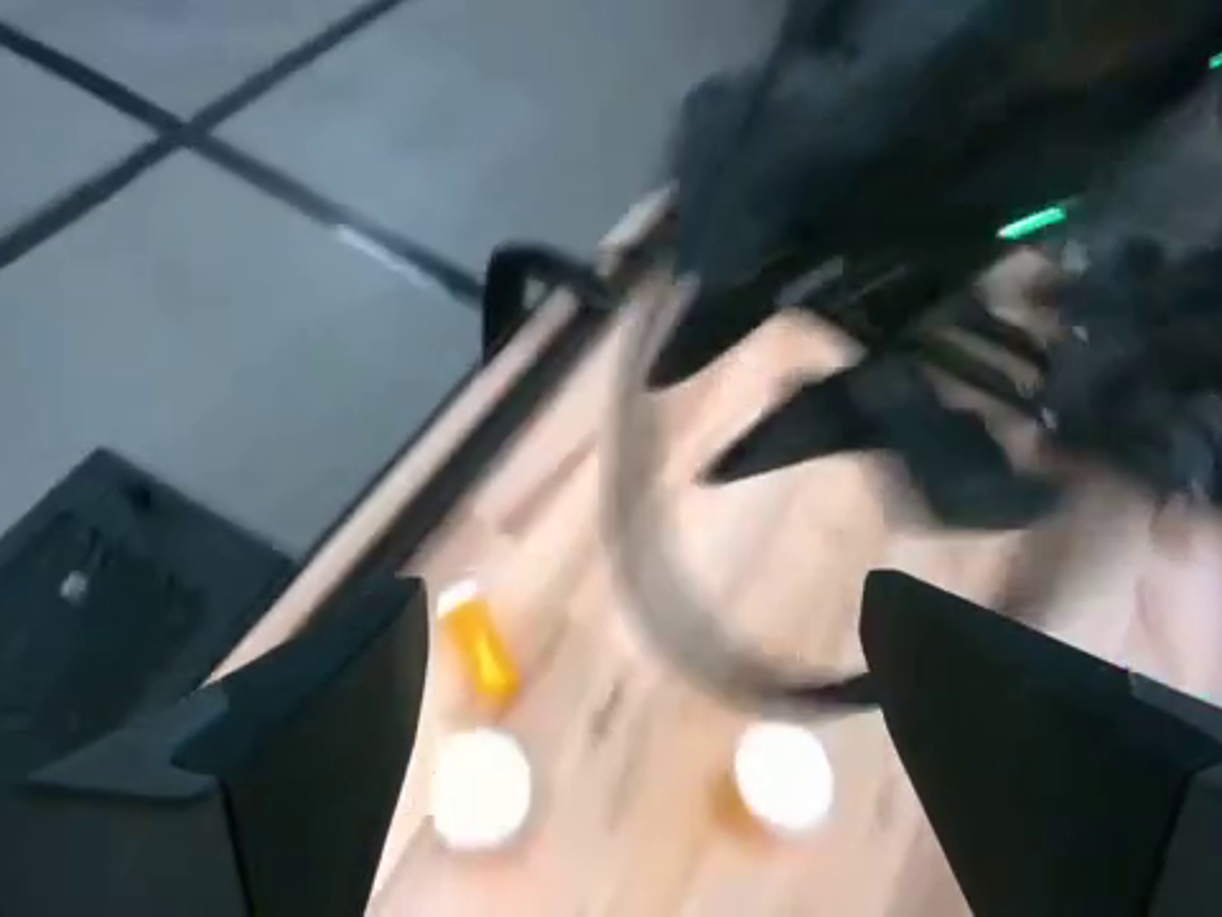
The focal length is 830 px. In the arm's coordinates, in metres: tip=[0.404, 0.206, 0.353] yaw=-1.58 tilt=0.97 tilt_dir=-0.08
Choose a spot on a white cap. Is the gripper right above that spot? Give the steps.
White cap: at (482, 765)
Where the gripper would land: below the image
Offset right in the image ≈ -0.019 m
Offset up in the image ≈ 0.058 m
Image right, in the arm's axes = (cos(yaw), sin(yaw)) = (cos(-1.58), sin(-1.58)) = (-0.009, -1.000)
Image up, in the arm's axes = (-sin(yaw), cos(yaw)) = (1.000, -0.009)
Move = offset right · image right + offset up · image up = -0.019 · (-0.009, -1.000) + 0.058 · (1.000, -0.009) = (0.058, 0.018) m
Goal = tip + move = (0.404, 0.206) + (0.058, 0.018) = (0.462, 0.224) m
Length of the move = √(0.058² + 0.018²) = 0.061 m
Lined up (within 0.02 m)? 0.061 ≥ 0.02, so no
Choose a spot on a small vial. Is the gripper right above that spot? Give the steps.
Small vial: at (464, 610)
Where the gripper would land: below the image
Offset right in the image ≈ -0.033 m
Offset up in the image ≈ 0.161 m
Image right, in the arm's axes = (cos(yaw), sin(yaw)) = (cos(-1.58), sin(-1.58)) = (-0.009, -1.000)
Image up, in the arm's axes = (-sin(yaw), cos(yaw)) = (1.000, -0.009)
Move = offset right · image right + offset up · image up = -0.033 · (-0.009, -1.000) + 0.161 · (1.000, -0.009) = (0.161, 0.032) m
Goal = tip + move = (0.404, 0.206) + (0.161, 0.032) = (0.565, 0.238) m
Length of the move = √(0.161² + 0.032²) = 0.164 m
Lined up (within 0.02 m)? 0.164 ≥ 0.02, so no
